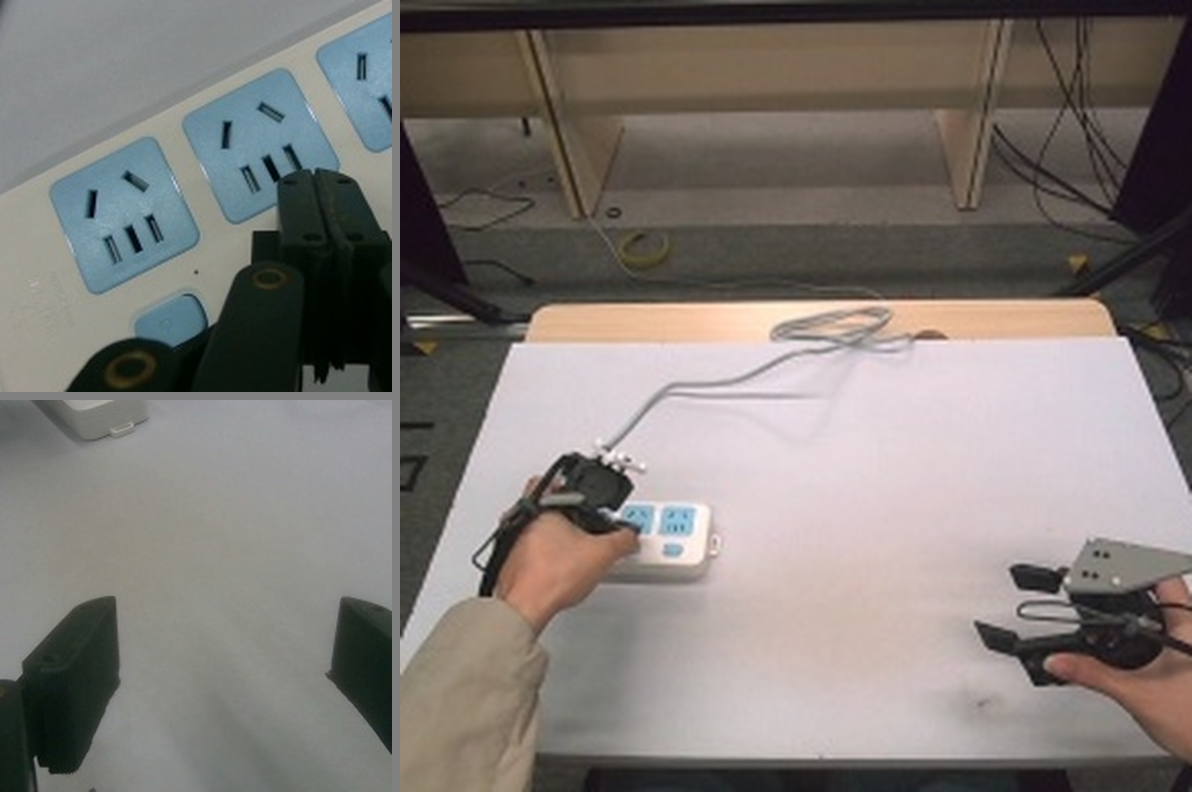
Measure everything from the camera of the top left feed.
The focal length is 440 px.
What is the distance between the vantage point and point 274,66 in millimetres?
123

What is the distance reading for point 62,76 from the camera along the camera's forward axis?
0.173 meters

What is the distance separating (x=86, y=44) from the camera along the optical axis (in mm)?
172

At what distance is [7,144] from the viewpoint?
6.86 inches

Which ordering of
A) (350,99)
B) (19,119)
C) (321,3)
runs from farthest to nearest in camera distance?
(19,119)
(321,3)
(350,99)

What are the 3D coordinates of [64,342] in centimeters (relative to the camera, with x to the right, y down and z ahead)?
(-3.4, 3.9, 12.8)

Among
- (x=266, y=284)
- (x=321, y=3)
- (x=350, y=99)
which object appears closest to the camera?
(x=266, y=284)

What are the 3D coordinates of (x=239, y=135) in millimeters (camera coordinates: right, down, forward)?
(12, -17, 122)

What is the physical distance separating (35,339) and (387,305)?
9.9 centimetres

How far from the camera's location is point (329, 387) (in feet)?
0.437

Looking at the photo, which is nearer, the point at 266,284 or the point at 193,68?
the point at 266,284

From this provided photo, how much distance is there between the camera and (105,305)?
126 mm

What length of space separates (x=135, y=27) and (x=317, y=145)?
0.295ft

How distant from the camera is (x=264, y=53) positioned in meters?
0.154

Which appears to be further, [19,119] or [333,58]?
[19,119]

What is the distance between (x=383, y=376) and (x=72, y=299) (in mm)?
86

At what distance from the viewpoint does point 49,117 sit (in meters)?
0.172

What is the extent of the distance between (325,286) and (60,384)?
84 mm

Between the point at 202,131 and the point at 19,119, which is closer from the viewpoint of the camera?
the point at 202,131

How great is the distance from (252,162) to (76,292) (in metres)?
0.059

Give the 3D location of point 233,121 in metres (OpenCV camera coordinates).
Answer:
(0.011, -0.021, 0.123)

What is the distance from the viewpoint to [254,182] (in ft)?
0.392

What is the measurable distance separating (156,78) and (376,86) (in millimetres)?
81
